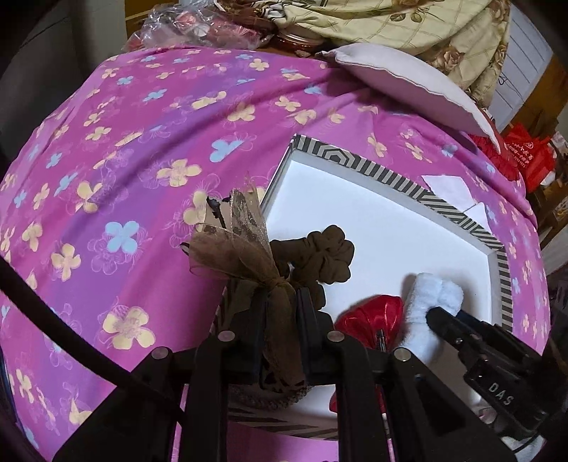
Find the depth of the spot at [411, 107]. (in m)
About 0.326 meters.
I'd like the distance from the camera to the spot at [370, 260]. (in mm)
About 184 millimeters.
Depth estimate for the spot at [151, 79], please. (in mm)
About 273 millimeters.
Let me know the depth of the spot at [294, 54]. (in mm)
About 488 millimeters.
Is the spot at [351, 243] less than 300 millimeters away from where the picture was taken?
Yep.
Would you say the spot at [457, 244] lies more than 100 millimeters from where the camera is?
Yep.
